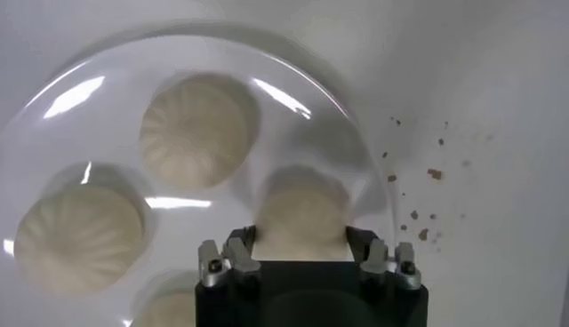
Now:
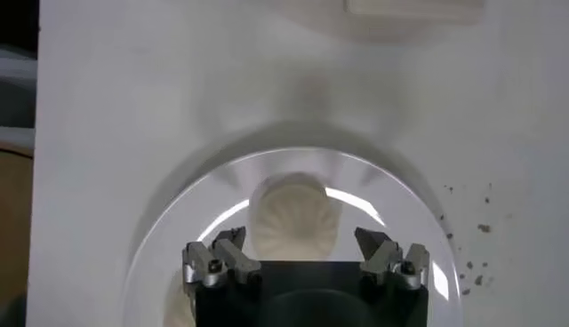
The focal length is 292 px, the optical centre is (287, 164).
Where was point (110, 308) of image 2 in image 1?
out of view
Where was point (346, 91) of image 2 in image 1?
out of view
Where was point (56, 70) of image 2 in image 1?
out of view
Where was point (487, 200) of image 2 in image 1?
[441, 142]
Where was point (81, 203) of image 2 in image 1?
out of view
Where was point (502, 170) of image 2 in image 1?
[462, 108]
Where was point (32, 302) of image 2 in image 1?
out of view
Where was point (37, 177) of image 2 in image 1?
out of view
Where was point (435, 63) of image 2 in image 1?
out of view
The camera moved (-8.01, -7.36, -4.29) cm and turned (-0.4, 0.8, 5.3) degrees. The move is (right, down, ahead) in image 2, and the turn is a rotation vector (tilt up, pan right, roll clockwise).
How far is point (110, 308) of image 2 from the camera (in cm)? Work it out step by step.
Match in image 1: out of view, so can't triangulate
Depth by eye ≈ 27.0 cm
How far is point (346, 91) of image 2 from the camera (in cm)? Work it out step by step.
Match in image 1: out of view, so can't triangulate
Depth by eye ≈ 28.7 cm
